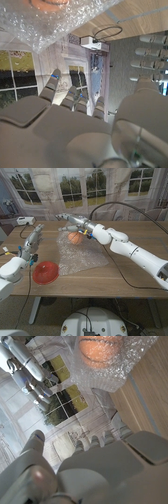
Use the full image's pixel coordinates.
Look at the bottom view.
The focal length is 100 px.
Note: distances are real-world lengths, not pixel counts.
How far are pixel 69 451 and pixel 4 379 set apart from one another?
1.750 feet

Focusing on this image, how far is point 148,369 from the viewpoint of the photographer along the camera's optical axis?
0.26m

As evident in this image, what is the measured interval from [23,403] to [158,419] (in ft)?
1.99

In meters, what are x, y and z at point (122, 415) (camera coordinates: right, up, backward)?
(0.194, 0.020, -0.539)

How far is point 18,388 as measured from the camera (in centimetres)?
56.4

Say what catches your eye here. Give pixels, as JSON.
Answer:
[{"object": "ball", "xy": [100, 347]}, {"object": "wrap", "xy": [129, 361]}]

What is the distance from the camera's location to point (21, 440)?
589 mm

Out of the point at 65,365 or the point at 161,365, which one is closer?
the point at 161,365

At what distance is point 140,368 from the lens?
277mm

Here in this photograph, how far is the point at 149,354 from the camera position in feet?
0.77

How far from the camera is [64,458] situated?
53.6 cm

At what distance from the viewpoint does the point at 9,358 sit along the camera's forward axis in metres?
0.18

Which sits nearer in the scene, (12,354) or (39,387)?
(12,354)

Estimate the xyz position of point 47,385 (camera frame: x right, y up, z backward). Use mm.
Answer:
(-206, 175, -572)

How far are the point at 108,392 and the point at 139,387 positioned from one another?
0.935 feet

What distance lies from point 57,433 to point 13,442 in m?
0.29

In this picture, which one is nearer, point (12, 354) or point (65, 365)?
point (12, 354)

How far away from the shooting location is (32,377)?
8.51 inches
